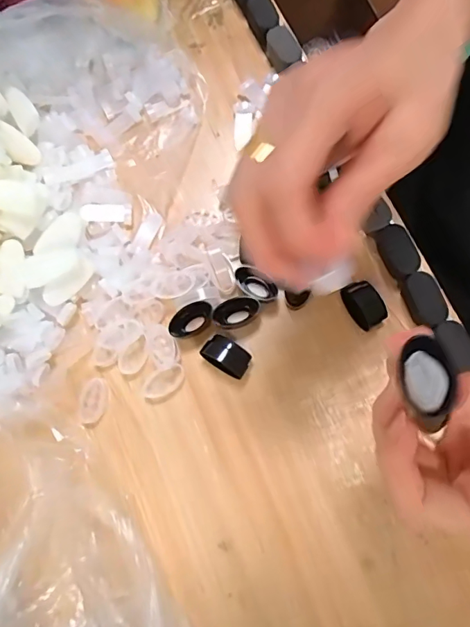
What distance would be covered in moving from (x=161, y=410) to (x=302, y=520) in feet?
0.399

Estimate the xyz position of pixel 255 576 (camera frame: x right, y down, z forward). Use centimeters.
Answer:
(1.3, 17.1, 28.7)

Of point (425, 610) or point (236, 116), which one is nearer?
point (425, 610)

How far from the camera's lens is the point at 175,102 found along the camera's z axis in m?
0.371

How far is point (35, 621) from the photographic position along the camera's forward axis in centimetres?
26.6

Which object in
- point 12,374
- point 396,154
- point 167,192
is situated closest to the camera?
point 396,154

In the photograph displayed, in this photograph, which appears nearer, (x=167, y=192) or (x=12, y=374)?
(x=12, y=374)

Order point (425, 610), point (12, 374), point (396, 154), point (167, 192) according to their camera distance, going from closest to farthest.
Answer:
point (396, 154) → point (425, 610) → point (12, 374) → point (167, 192)

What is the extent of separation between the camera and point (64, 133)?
36.4cm

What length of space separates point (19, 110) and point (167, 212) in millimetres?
145

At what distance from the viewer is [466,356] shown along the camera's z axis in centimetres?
28.0

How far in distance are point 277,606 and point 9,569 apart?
0.163 metres

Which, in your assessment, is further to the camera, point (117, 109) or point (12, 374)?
point (117, 109)

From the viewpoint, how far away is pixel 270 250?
0.593 ft

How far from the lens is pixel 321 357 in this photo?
31.5 centimetres

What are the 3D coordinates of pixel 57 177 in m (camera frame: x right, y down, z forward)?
(-0.142, -0.109, 0.354)

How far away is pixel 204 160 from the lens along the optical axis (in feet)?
1.163

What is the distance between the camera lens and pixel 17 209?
12.89 inches

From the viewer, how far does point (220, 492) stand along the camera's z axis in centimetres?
30.3

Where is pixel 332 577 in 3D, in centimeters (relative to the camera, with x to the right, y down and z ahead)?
(6.2, 16.9, 28.3)

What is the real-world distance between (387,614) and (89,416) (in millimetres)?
233

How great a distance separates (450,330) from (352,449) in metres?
0.102

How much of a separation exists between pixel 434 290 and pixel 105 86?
0.309 m
